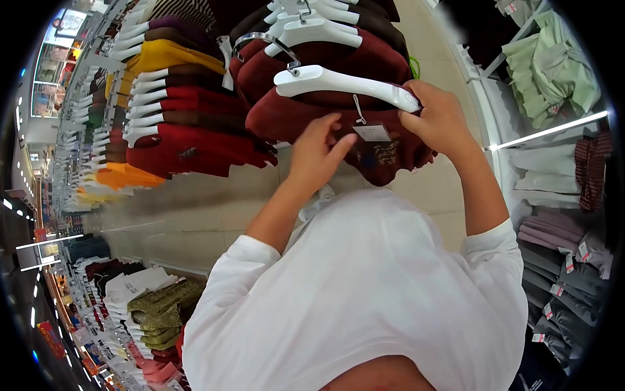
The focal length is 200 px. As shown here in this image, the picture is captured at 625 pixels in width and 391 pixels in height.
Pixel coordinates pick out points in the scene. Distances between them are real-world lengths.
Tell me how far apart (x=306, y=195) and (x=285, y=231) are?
0.076m

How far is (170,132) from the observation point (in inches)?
17.24

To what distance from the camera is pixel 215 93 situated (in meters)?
0.508

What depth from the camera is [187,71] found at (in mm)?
469

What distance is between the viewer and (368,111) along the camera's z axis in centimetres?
32.0

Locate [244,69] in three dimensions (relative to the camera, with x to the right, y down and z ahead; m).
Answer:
(-0.150, -0.285, 0.376)

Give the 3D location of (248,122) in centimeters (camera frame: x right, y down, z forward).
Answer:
(-13.0, -15.2, 38.7)

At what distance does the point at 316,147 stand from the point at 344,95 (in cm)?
9.8

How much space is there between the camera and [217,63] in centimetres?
52.6

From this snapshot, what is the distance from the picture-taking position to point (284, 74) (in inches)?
9.01

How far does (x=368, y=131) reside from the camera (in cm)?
39.5

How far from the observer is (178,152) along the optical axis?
615 millimetres

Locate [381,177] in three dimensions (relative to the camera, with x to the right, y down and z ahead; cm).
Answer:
(24.6, -6.5, 70.1)

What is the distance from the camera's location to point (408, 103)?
24.4 centimetres
